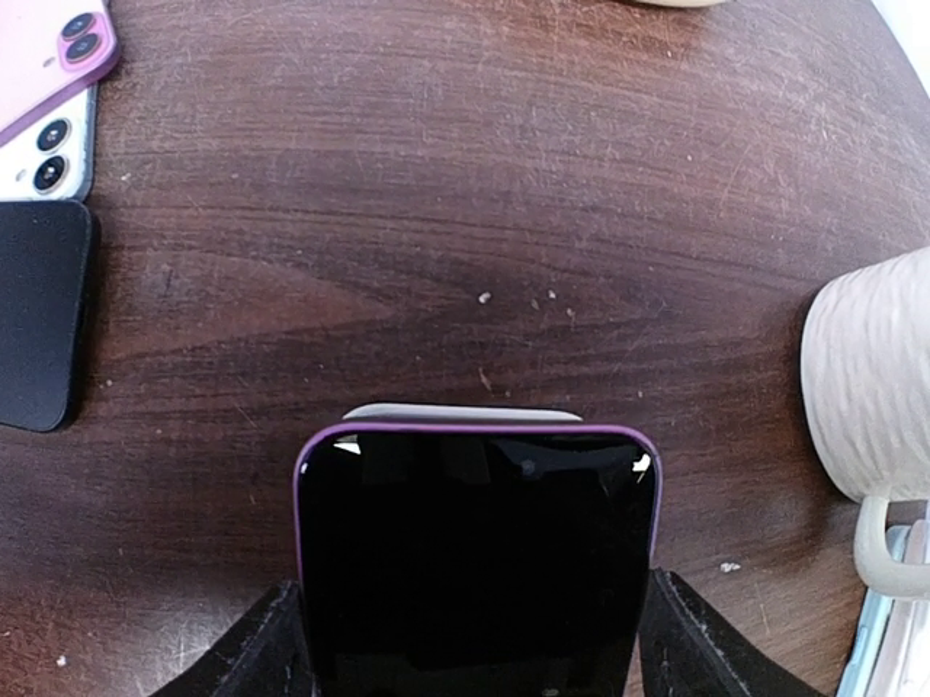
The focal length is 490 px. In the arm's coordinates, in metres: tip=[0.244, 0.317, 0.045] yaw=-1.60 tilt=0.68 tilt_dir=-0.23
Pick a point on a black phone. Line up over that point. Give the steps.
Black phone: at (44, 333)
Where the gripper would land: (476, 603)
Offset right in the picture: about -0.126 m
Offset up in the picture: about 0.062 m
Picture right, in the arm's axes = (cos(yaw), sin(yaw)) = (cos(-1.60), sin(-1.60)) = (-0.029, -1.000)
Picture up, in the arm's axes = (-sin(yaw), cos(yaw)) = (1.000, -0.029)
Move = offset right * picture right + offset up * picture up = -0.126 * (-0.029, -1.000) + 0.062 * (1.000, -0.029) = (0.066, 0.124) m
Goal = tip + move = (0.244, 0.317) + (0.066, 0.124) = (0.310, 0.441) m
Length of the move = sqrt(0.066^2 + 0.124^2) = 0.140 m
Lined up already (within 0.02 m)? 0.140 >= 0.02, so no
